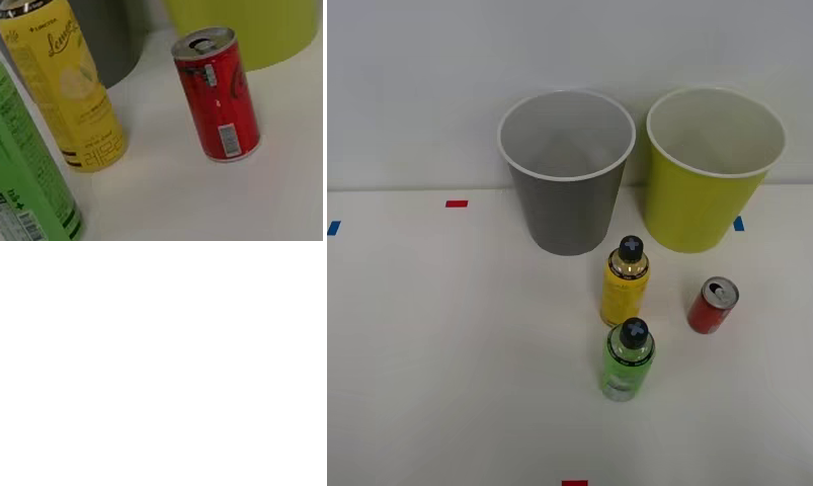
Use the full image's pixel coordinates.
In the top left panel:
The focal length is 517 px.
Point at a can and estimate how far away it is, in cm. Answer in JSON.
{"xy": [218, 94], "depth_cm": 40.6}
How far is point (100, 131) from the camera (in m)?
0.479
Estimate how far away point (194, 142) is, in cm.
48.7
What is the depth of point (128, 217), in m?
0.426
